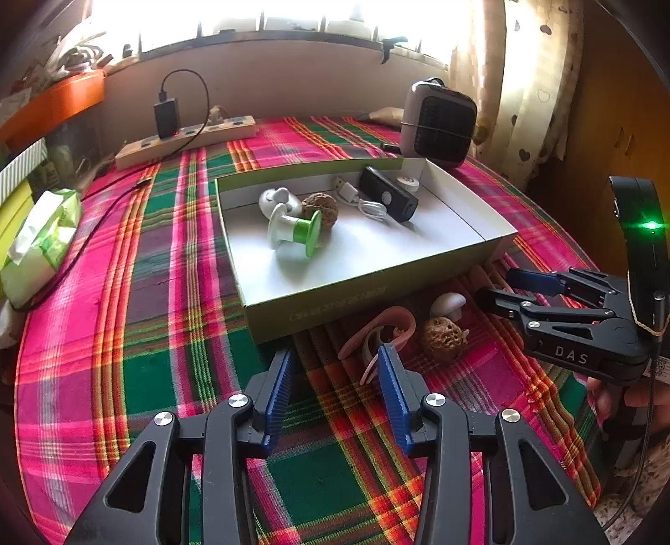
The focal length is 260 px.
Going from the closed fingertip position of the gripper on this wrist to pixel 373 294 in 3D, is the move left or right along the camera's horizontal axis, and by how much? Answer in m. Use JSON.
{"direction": "right", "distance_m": 0.024}

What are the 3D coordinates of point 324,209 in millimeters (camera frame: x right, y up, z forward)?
(-7, 55, 190)

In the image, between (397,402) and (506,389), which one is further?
(506,389)

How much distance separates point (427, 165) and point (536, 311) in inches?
8.71

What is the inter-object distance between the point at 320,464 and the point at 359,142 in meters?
0.434

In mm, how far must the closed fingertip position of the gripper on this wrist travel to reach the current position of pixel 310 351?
17

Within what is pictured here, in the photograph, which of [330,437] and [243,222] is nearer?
[330,437]

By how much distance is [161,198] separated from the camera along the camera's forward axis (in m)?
0.228

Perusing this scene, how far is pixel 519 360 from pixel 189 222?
0.967 feet

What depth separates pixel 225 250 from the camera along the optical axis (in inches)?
7.27

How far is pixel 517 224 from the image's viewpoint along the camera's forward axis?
0.928 feet

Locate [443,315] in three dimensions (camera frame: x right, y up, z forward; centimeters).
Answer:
(6.8, -2.0, 14.8)

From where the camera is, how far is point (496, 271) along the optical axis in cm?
20.7

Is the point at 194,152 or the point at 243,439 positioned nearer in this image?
the point at 243,439

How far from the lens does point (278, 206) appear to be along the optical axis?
167 mm

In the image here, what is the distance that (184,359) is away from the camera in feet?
0.413

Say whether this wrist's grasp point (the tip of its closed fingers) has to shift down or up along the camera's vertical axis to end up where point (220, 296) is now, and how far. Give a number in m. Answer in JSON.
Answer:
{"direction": "up", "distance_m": 0.026}

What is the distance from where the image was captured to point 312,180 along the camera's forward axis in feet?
0.774

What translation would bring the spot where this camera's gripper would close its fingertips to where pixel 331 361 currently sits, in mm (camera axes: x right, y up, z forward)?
(-1, -9, 8)

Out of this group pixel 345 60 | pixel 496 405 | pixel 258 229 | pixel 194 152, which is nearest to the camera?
pixel 496 405

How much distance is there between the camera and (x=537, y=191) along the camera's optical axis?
0.756m

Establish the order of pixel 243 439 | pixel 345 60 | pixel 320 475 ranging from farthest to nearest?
pixel 345 60 → pixel 320 475 → pixel 243 439

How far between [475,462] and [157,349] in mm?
196

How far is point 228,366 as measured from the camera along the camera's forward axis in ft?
0.421

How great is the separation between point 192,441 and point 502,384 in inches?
6.81

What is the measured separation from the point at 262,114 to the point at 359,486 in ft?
2.082

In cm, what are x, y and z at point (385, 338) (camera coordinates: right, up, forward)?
(3.0, -3.2, 14.4)
